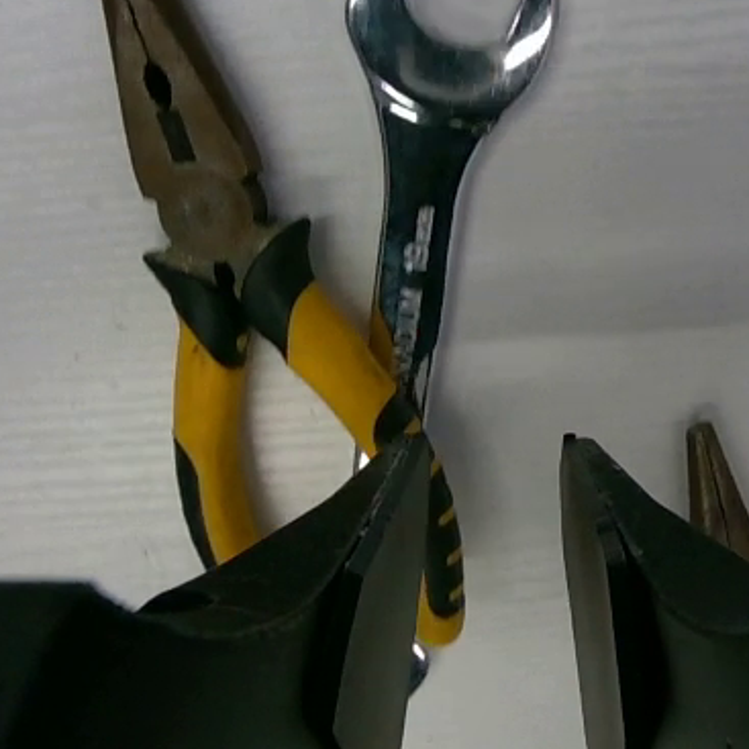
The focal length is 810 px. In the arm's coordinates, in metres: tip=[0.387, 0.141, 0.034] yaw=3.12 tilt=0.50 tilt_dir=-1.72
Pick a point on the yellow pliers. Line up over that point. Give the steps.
Yellow pliers: at (233, 268)
Where the gripper would land: (484, 391)
Gap right in the picture ≈ -0.047 m
Gap up in the picture ≈ 0.032 m
Picture right, in the arm's axes = (cos(yaw), sin(yaw)) = (cos(3.12), sin(3.12)) = (-1.000, 0.022)
Picture up, in the arm's axes = (-sin(yaw), cos(yaw)) = (-0.022, -1.000)
Move = gap right · picture right + gap up · picture up = -0.047 · (-1.000, 0.022) + 0.032 · (-0.022, -1.000) = (0.046, -0.033) m
Target = tip + move = (0.387, 0.141) + (0.046, -0.033) = (0.433, 0.108) m
Distance to move = √(0.046² + (-0.033)²) = 0.057 m
Already lined up (within 0.02 m)? 0.057 ≥ 0.02, so no
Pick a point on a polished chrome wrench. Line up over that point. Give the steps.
Polished chrome wrench: at (441, 90)
Where the gripper would land: (484, 391)
Gap right in the picture ≈ -0.007 m
Gap up in the picture ≈ 0.063 m
Picture right, in the arm's axes = (cos(yaw), sin(yaw)) = (cos(3.12), sin(3.12)) = (-1.000, 0.022)
Picture up, in the arm's axes = (-sin(yaw), cos(yaw)) = (-0.022, -1.000)
Move = gap right · picture right + gap up · picture up = -0.007 · (-1.000, 0.022) + 0.063 · (-0.022, -1.000) = (0.006, -0.063) m
Target = tip + move = (0.387, 0.141) + (0.006, -0.063) = (0.393, 0.078) m
Distance to move = √(0.006² + (-0.063)²) = 0.063 m
Already lined up (within 0.02 m)? 0.063 ≥ 0.02, so no
